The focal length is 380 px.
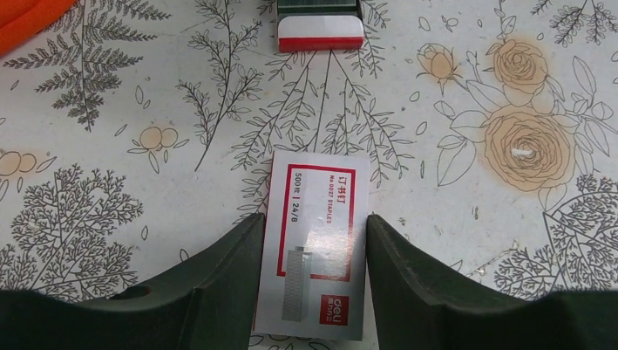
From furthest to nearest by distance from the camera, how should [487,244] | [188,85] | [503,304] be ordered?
[188,85]
[487,244]
[503,304]

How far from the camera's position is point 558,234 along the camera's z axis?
0.151 m

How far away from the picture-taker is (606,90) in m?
0.168

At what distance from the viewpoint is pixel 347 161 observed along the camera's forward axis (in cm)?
15.1

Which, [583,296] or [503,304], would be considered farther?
[503,304]

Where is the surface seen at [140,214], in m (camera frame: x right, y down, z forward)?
(-0.069, 0.016, 0.155)

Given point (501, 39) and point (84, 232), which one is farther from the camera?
point (501, 39)

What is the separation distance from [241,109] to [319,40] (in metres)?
0.047

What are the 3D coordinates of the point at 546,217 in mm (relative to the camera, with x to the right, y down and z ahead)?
(100, 18, 153)

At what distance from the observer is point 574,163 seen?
0.159m

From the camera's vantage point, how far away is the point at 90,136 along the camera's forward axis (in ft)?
0.539

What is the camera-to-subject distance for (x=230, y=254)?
0.326ft

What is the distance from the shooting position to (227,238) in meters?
0.114

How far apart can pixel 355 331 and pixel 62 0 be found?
195mm

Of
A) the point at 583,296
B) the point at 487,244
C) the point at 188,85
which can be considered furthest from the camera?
the point at 188,85

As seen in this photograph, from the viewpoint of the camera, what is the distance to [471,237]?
0.496 ft

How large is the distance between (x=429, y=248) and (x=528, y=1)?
5.33 inches

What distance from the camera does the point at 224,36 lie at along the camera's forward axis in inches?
6.98

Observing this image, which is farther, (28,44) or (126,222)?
(28,44)

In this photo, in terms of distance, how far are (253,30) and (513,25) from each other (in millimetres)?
127

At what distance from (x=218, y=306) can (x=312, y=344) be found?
0.072 m

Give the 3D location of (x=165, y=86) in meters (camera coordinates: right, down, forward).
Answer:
(-0.065, -0.040, 0.170)

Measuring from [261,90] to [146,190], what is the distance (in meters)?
0.065
